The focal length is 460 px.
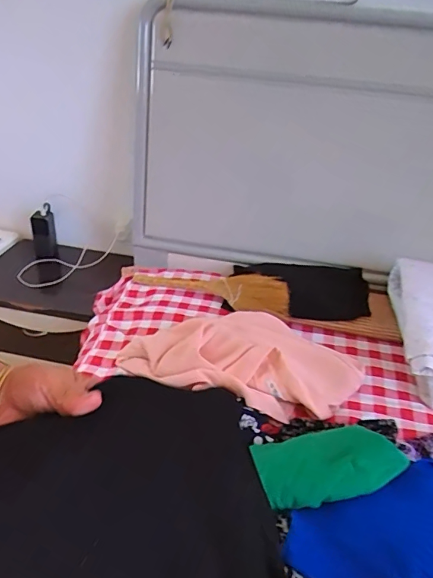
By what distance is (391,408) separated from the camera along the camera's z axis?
0.865 m

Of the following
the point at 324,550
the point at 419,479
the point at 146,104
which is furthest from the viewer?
the point at 146,104

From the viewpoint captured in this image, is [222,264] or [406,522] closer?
[406,522]

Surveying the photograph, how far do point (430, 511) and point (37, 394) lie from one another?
49.3 centimetres

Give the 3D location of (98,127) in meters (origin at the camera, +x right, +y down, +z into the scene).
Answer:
(-0.319, -0.436, 1.238)

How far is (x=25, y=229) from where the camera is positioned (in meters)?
1.373

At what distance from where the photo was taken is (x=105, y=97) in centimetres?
119.8

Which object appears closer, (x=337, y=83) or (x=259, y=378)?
(x=259, y=378)

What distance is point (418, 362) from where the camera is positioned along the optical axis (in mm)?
847

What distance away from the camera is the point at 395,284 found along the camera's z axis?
1.054 m

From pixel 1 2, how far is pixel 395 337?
1.425 m

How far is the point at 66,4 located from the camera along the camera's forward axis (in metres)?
1.254

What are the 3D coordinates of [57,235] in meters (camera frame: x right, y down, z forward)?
(-0.474, -0.158, 1.358)

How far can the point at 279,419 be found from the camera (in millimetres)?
805

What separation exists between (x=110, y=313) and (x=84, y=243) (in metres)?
0.367

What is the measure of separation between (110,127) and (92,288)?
0.439 metres

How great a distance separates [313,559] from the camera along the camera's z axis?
52.1 cm

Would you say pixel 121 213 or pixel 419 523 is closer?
pixel 419 523

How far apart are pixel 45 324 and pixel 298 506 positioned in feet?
2.560

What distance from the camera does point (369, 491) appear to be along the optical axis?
58.2cm

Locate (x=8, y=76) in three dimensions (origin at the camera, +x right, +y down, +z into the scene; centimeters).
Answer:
(-61.8, -62.8, 135.4)

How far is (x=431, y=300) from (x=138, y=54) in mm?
862

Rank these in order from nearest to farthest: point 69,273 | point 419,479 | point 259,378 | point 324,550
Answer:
point 324,550 → point 419,479 → point 259,378 → point 69,273
